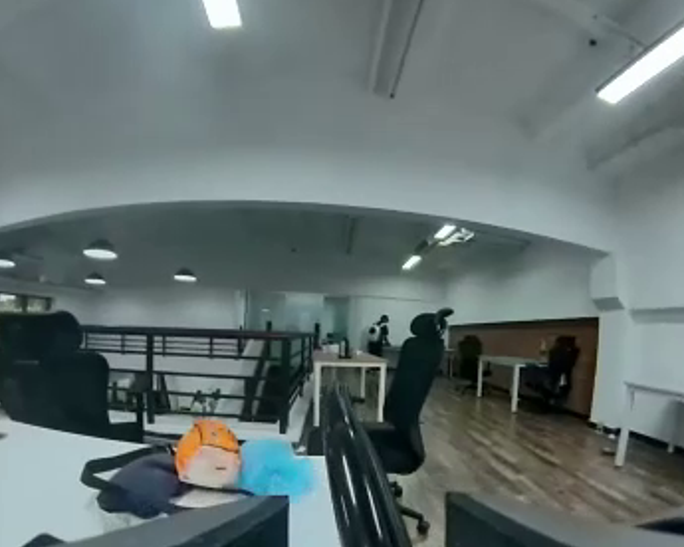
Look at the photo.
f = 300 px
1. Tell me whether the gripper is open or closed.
The gripper looks open, with a gap between the two dark finger-like parts at the bottom edge.
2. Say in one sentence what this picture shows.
It shows an open office space with white desks, black office chairs and a wood-look floor, with an orange item and a fluffy blue item on a desk in the foreground.
3. Give the depth of the surface at <397, 167> relative to the camera. I need it in metres.
2.92m.
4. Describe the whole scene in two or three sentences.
The view is of a large office with white walls, a high ceiling with bright strip lights, and a dark railing beside a lower area. In the foreground, a white desk holds a dark item with a strap, an orange and pale item, and a fluffy light blue item. Black office chairs and other desks stand on the wood-look floor, and someone is visible in the background.
5. Between the surface at <290, 437> and the chair seen at <411, 403>, what's closest to the camera?
The chair seen at <411, 403>.
6. What's the spatial distance between the chair seen at <411, 403> and the surface at <397, 167> in metres?
2.30m.
